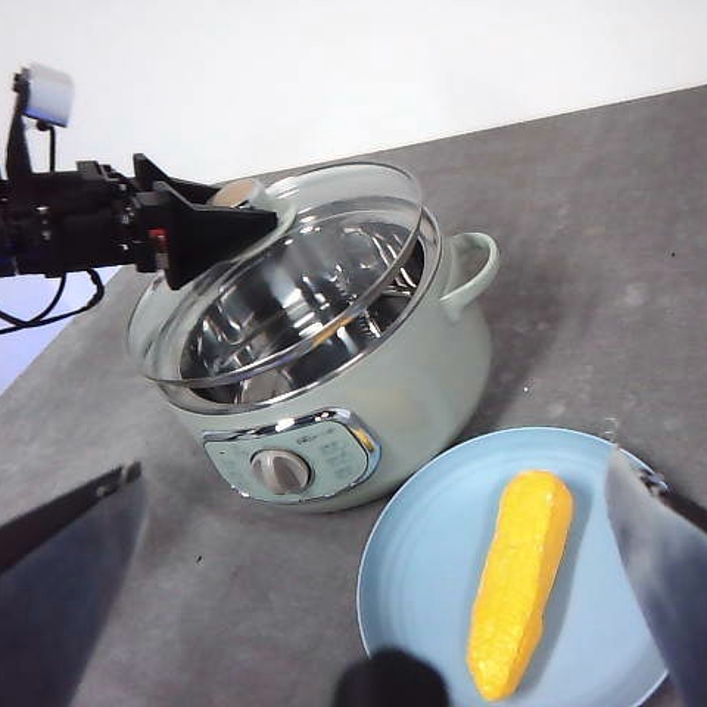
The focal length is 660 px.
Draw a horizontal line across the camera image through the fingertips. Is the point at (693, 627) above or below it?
below
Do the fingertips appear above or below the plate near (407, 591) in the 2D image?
above
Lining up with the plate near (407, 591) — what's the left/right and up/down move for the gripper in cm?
1.7 to the right; 22.6 down
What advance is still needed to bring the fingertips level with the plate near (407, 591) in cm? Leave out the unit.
22.7
